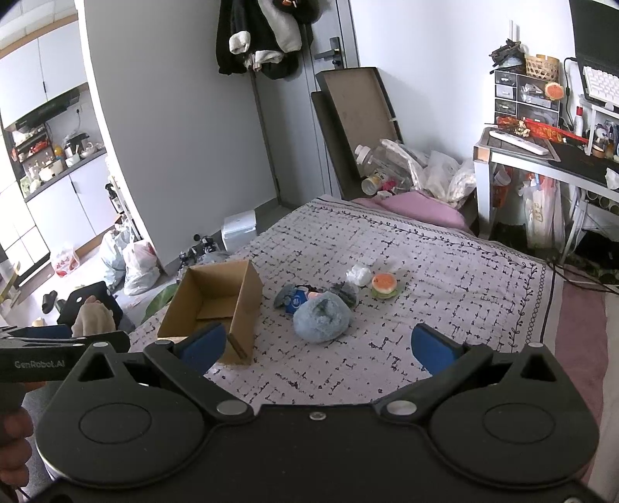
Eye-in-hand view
Q: How much extra distance from the camera does the pink pillow seen at x=421, y=210 have compared with the grey cloth seen at x=284, y=296?
A: by 209 millimeters
Q: distance camera the orange burger-shaped toy seen at x=384, y=286
A: 546 millimeters from the camera.
Q: Checking: how far is the patterned bedspread seen at x=445, y=271 from my camera right now?
A: About 572 millimeters from the camera.
Q: In terms of distance from the camera, does the empty open cardboard box seen at x=210, y=305 exceed the fluffy blue plush seen at x=322, y=316?
A: yep
Q: depth from camera for the surface at x=523, y=79
A: The camera is 581 millimeters from the surface at x=523, y=79.
Q: Give me the range from the camera to the cluttered desk seen at x=541, y=155.
A: About 476 millimeters from the camera.
Q: Distance of the surface at x=374, y=301 from the lens?
A: About 557 millimeters.
Q: How far from the camera would you say the surface at x=415, y=234 is?
A: Maybe 694 millimeters.
